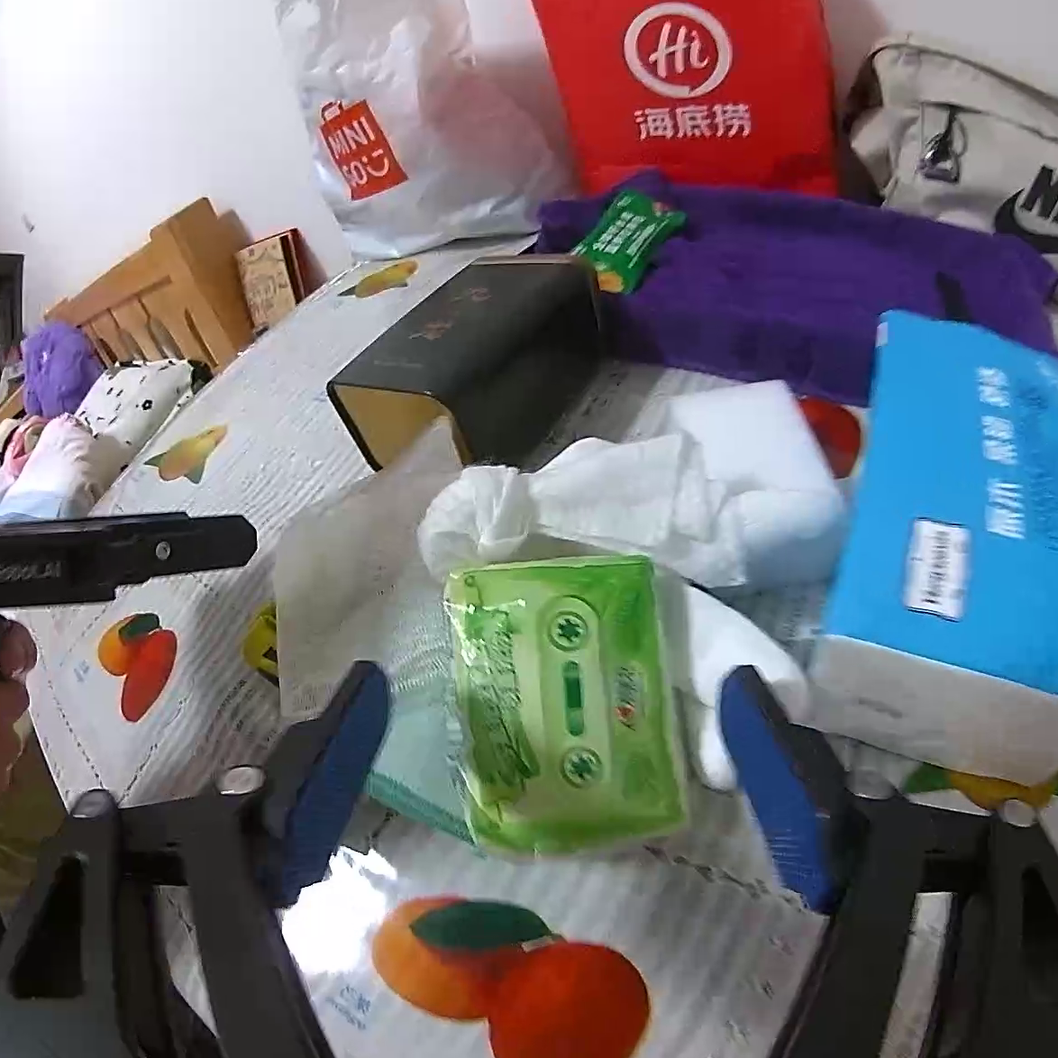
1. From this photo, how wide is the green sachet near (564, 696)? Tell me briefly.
5.2 centimeters wide.
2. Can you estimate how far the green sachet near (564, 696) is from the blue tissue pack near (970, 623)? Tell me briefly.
Roughly 9.7 centimeters in a straight line.
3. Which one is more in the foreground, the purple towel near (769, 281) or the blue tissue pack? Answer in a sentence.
The blue tissue pack sits closer.
